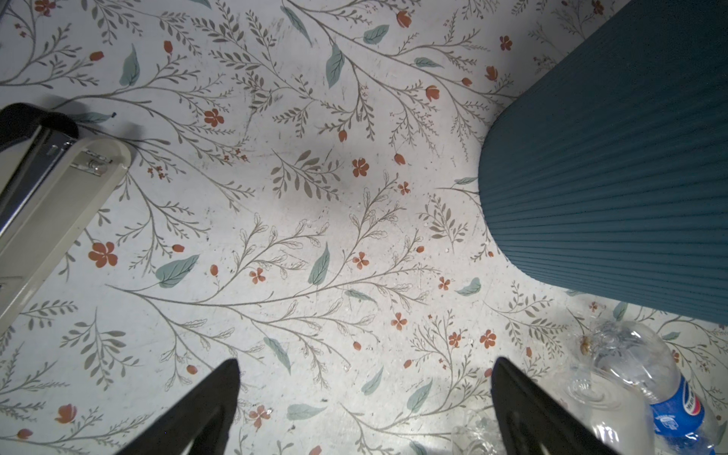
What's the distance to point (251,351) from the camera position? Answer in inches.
Looks like 8 inches.

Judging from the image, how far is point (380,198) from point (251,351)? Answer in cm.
Somewhere around 16 centimetres.

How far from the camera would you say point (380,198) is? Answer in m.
Its depth is about 0.24 metres.

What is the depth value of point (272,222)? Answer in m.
About 0.22 metres from the camera.

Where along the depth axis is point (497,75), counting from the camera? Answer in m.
About 0.27 metres.

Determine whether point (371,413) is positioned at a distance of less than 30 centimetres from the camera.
yep

